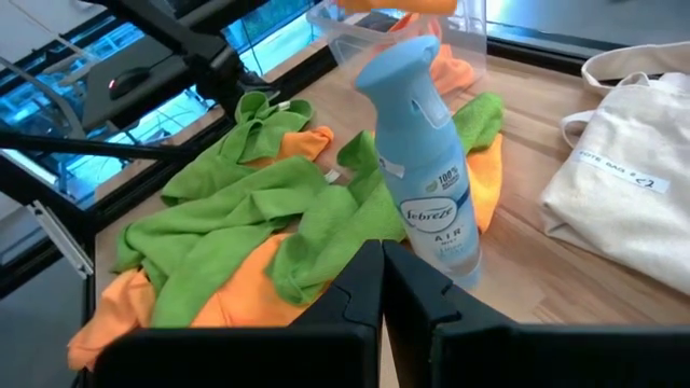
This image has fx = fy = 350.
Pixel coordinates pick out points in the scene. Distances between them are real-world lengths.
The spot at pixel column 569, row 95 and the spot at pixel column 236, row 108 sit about 0.54 m from each other.
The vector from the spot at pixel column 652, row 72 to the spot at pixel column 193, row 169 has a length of 0.64 m.
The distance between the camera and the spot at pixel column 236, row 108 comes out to 0.65 m.
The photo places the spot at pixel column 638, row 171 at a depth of 0.31 m.
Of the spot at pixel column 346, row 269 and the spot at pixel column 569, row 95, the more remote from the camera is the spot at pixel column 569, row 95.
